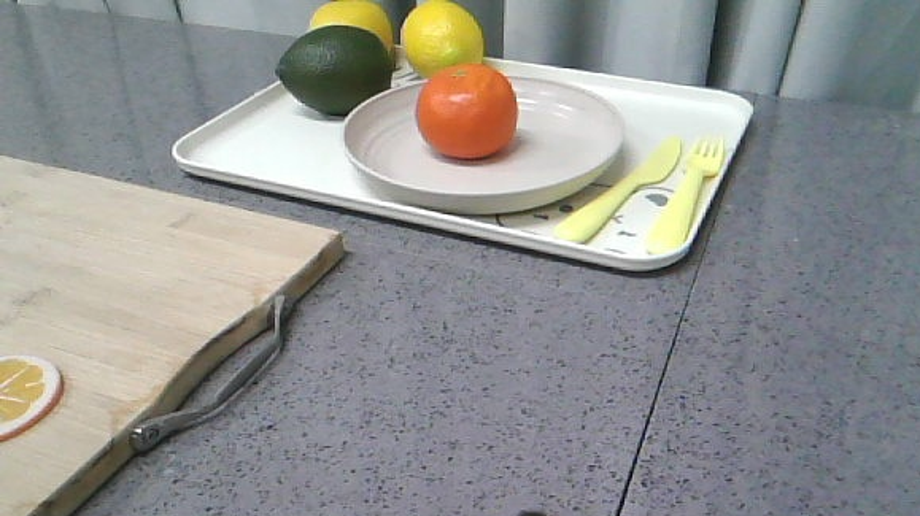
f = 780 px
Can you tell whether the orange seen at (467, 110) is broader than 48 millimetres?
yes
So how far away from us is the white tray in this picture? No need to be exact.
595 millimetres
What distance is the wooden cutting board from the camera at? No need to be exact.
429 millimetres
